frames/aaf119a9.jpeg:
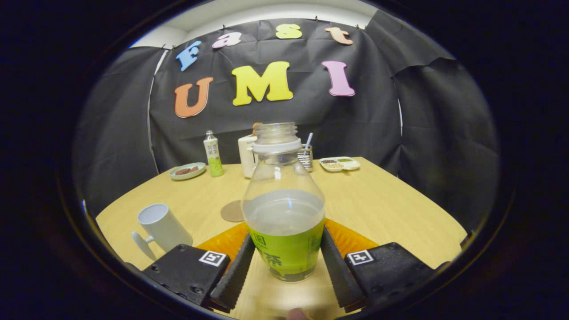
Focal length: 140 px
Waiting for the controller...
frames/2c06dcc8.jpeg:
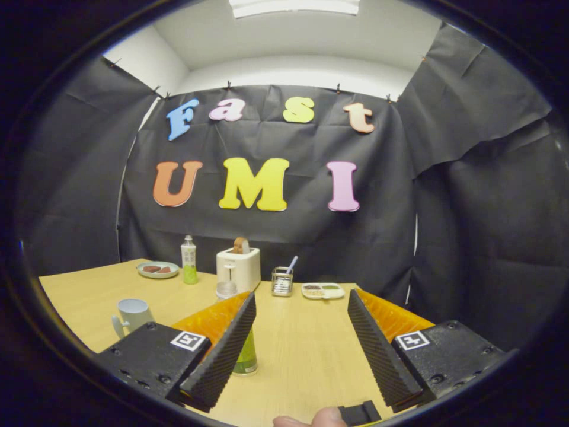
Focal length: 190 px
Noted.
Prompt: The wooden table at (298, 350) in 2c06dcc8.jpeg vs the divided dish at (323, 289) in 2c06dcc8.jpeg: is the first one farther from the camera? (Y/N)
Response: N.

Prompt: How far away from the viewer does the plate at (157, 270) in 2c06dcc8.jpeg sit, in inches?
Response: Around 27.0 inches.

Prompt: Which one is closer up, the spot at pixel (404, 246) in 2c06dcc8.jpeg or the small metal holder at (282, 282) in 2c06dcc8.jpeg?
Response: The small metal holder at (282, 282) in 2c06dcc8.jpeg.

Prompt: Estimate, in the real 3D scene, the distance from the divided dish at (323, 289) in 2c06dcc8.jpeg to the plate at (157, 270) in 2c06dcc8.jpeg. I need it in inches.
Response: Around 28.3 inches.

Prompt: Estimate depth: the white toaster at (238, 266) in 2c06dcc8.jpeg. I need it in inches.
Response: Around 24.0 inches.

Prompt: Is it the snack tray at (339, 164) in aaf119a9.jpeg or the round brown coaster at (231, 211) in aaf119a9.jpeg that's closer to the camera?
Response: The round brown coaster.

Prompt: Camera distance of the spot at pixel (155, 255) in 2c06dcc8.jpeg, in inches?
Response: Around 35.5 inches.

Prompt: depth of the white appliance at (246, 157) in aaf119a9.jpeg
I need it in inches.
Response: Around 19.1 inches.

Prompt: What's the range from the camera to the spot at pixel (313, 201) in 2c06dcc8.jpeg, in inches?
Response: Around 35.1 inches.

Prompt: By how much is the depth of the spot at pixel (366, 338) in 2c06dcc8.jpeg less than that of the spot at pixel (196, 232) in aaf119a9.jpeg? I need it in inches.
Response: 5.2 inches.

